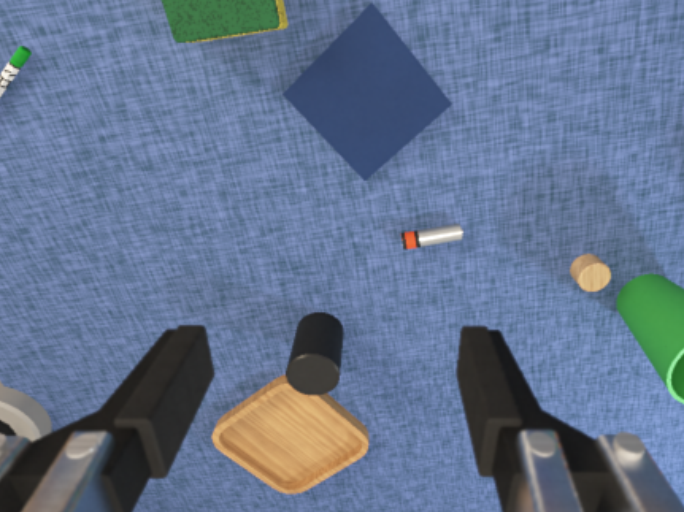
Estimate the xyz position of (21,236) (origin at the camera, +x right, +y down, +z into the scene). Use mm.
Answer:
(-263, -16, 403)

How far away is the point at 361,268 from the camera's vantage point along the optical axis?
397mm

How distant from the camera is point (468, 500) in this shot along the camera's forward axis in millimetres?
529

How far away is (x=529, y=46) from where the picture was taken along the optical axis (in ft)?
1.012

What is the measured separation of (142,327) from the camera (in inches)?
17.25

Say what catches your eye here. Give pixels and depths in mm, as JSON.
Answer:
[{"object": "tile", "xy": [367, 94], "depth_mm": 326}, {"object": "cylinder", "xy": [316, 354], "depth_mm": 364}, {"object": "battery", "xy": [432, 236], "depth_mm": 364}, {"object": "tray", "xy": [291, 436], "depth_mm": 489}]

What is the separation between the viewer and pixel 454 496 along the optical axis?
0.527m

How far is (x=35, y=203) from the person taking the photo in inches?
15.29

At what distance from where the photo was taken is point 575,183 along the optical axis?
0.350 m

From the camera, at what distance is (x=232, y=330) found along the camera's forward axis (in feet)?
1.425
